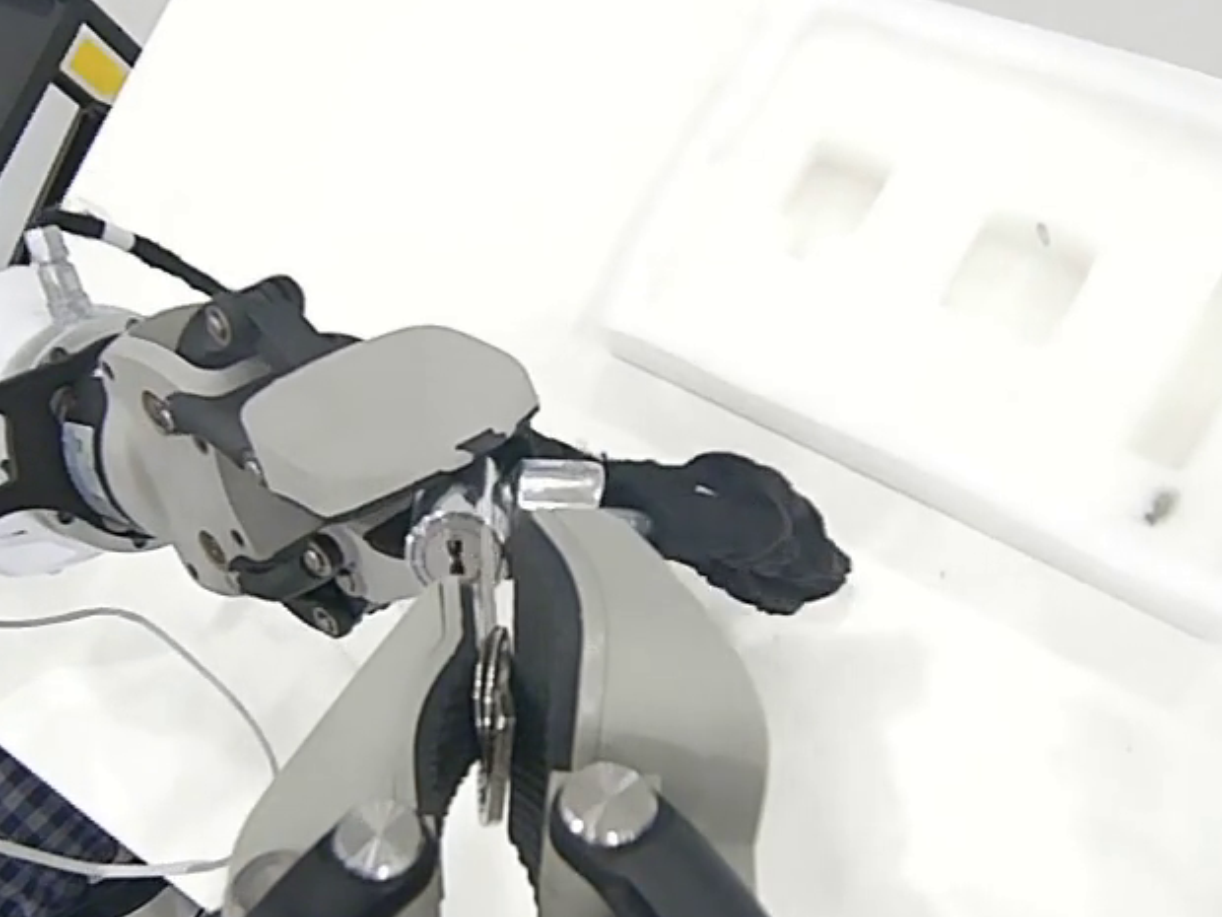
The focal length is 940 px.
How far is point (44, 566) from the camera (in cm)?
32.2
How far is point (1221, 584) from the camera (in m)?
0.361
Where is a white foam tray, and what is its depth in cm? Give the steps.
Pixel: (712, 225)
Endpoints: (928, 505), (1139, 61)
Size in the image = sqrt((1139 - 928)^2 + (505 - 61)^2) = 492 px
True size ≈ 22.1 cm
Distance = focal length * true size / size in the image = 940 * 22.1 / 492 = 42.2 cm
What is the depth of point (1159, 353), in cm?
38.7
